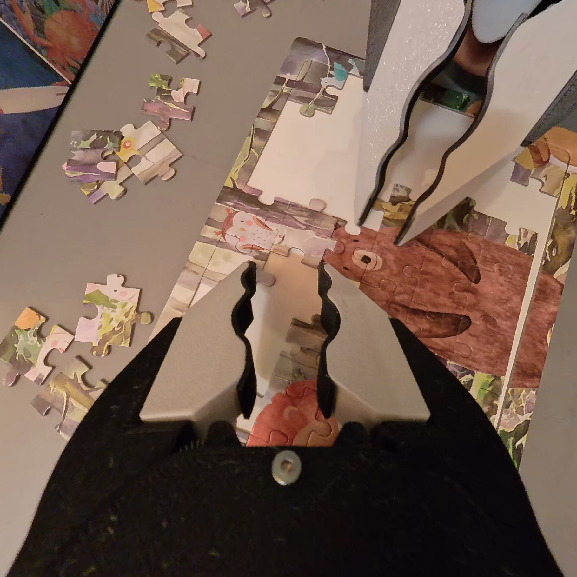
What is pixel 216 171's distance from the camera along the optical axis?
16.8cm

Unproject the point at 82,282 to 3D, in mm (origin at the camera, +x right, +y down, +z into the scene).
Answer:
(-124, -4, 155)

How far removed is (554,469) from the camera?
13.6 centimetres

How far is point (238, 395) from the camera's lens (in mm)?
69

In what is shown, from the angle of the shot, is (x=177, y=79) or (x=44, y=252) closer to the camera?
(x=44, y=252)

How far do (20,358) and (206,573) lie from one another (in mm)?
178

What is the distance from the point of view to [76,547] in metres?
0.04

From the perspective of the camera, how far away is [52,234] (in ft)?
0.53

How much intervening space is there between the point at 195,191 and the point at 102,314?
93 mm

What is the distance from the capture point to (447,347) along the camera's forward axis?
0.486 ft

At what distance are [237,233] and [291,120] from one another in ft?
0.28

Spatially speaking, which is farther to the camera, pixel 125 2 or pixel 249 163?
pixel 125 2

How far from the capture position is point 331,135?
17.1 cm

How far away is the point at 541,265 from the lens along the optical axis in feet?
0.51

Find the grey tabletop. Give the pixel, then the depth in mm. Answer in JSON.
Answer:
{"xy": [85, 245], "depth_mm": 159}

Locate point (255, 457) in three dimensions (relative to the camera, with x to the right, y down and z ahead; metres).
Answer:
(-0.007, 0.034, 0.051)

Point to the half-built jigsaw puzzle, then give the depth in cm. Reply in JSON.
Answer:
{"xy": [448, 301], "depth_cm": 15.2}

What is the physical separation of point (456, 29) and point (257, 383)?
7.01 inches

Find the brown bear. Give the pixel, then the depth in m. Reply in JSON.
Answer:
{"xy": [432, 285], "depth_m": 0.154}

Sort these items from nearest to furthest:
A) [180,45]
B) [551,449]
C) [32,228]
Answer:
[551,449], [32,228], [180,45]
